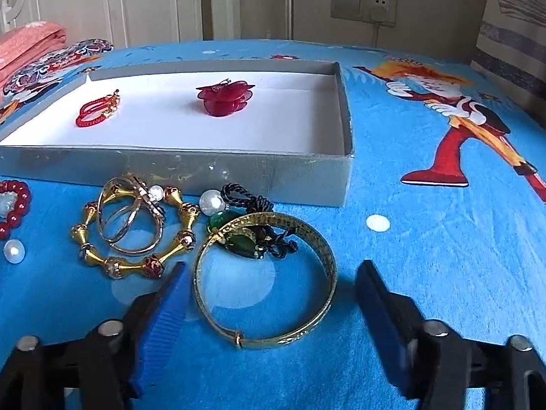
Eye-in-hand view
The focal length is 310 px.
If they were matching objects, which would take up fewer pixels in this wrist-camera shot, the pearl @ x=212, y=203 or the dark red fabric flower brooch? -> the dark red fabric flower brooch
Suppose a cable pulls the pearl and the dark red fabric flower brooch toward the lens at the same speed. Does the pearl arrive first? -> yes
